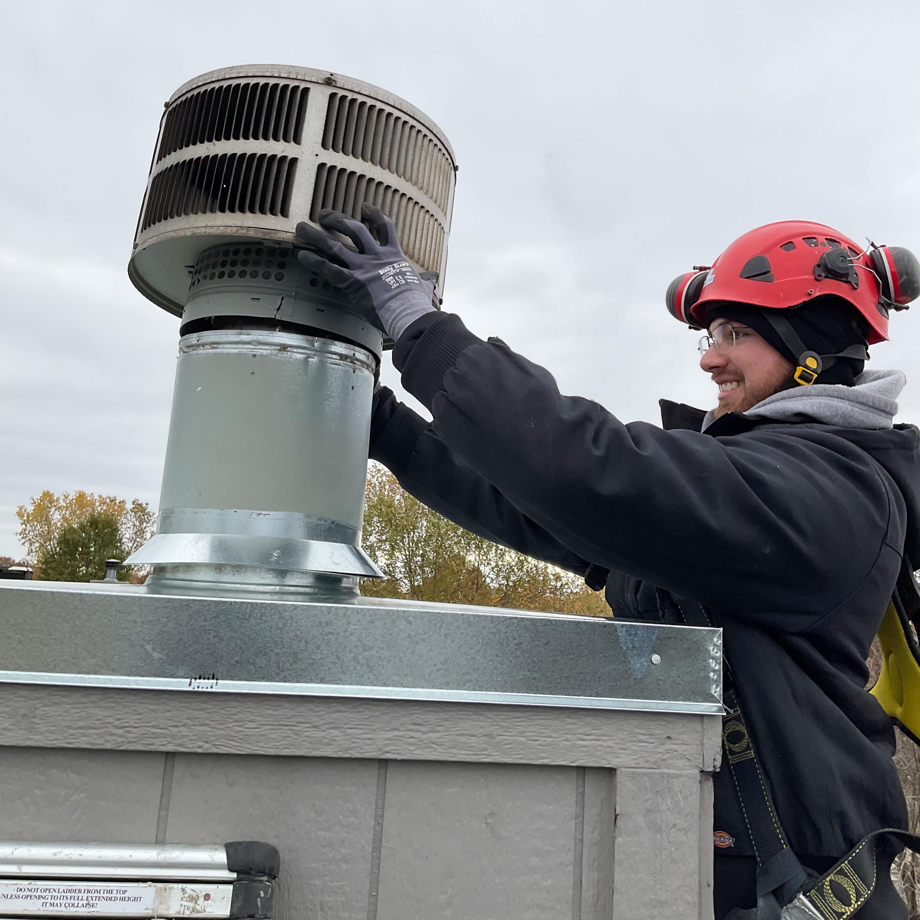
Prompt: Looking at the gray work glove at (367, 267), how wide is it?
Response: roughly 0.3 ft

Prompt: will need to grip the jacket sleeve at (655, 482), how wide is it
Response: roughly 0.6 ft

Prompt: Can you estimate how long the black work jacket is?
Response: roughly 2.7 ft

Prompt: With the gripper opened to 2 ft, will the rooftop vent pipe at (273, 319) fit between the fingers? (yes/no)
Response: yes

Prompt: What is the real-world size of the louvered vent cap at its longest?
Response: roughly 1.3 ft

